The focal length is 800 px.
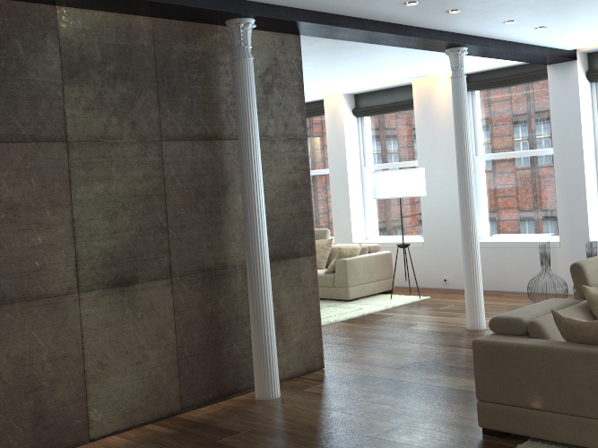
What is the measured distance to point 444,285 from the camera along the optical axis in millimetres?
11289

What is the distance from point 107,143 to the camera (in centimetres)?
546

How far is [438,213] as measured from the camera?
11.2 meters

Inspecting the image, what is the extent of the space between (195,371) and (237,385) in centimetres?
43

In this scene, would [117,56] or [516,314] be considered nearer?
[516,314]

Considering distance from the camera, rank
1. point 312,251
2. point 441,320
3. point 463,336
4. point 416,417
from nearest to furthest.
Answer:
point 416,417 < point 312,251 < point 463,336 < point 441,320

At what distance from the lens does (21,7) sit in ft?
16.5

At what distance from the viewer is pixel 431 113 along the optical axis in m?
11.2

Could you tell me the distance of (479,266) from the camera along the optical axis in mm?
8165

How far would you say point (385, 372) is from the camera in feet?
21.9

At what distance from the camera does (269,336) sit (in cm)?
608

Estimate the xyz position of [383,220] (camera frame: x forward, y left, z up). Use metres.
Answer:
(12.39, -1.31, 0.05)

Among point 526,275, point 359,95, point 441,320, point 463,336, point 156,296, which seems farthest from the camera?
point 359,95

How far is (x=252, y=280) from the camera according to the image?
6057mm

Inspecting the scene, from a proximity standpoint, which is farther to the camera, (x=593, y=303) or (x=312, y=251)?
(x=312, y=251)

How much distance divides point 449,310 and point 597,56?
3639 mm

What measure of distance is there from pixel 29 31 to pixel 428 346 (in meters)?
4.55

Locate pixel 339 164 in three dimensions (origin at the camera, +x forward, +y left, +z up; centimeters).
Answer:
(1249, -64, 94)

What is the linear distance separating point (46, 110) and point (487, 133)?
286 inches

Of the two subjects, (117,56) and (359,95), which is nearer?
(117,56)

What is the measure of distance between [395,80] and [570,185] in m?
2.83

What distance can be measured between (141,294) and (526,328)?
2.62m

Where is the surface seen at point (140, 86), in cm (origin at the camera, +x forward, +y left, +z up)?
(566, 113, 98)
